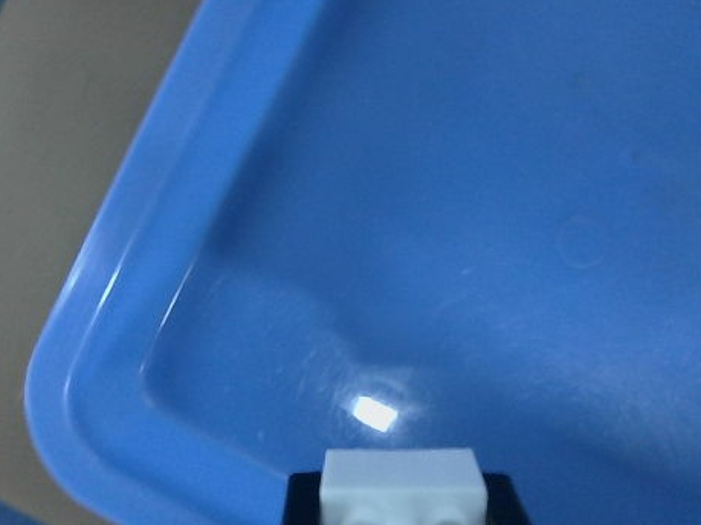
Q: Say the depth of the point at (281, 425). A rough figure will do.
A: 24 centimetres
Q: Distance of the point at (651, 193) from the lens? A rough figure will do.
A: 22 centimetres
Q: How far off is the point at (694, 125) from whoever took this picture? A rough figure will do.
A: 22 centimetres
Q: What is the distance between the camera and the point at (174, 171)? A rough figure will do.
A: 20 centimetres
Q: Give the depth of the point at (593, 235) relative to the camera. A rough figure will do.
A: 22 centimetres
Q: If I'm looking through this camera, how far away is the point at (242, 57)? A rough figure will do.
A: 20 centimetres
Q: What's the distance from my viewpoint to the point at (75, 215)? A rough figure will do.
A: 23 centimetres
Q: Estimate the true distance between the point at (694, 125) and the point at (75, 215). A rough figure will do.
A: 20 centimetres
